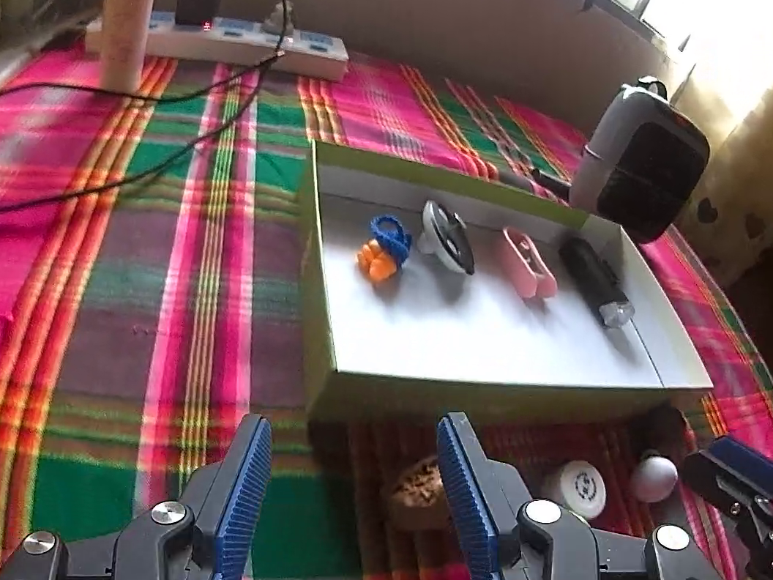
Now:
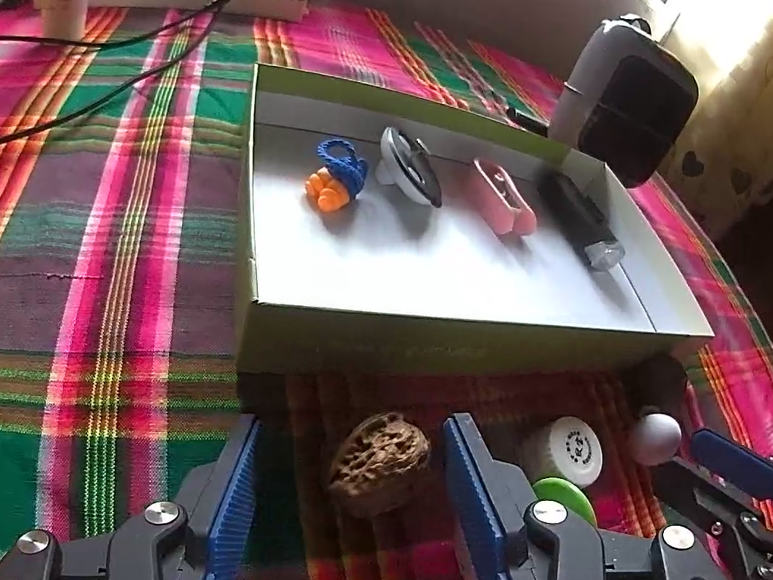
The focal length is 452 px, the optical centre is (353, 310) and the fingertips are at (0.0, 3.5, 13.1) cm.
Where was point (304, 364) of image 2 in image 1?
[362, 415]
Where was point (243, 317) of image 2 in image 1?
[311, 373]
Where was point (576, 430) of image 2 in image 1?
[584, 472]
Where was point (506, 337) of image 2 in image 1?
[530, 395]
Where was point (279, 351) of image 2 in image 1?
[342, 403]
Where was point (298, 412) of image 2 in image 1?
[358, 457]
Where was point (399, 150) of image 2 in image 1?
[438, 223]
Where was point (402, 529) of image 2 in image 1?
[441, 551]
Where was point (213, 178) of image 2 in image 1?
[275, 244]
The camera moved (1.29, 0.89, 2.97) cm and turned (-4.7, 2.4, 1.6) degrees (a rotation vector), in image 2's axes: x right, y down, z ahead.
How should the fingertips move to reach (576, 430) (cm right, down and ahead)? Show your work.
Same point in image 1: (584, 472)
Lens distortion: too large to triangulate
Depth by eye ≈ 14.3 cm
Right of the camera ≈ 7.9 cm
Down from the camera ≈ 4.3 cm
From the fingertips = (right, down, depth) - fingertips = (7.9, 4.3, 14.3) - (0.0, 3.5, 13.1) = (7.9, 0.8, 1.2) cm
Between the fingers? no
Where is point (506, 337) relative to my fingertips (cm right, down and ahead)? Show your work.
Same point in image 1: (530, 395)
Lens distortion: too large to triangulate
Depth by eye ≈ 14.1 cm
Right of the camera ≈ 5.0 cm
Down from the camera ≈ 0.9 cm
From the fingertips = (right, down, depth) - fingertips = (5.0, 0.9, 14.1) - (0.0, 3.5, 13.1) = (5.0, -2.6, 1.0) cm
Between the fingers? no
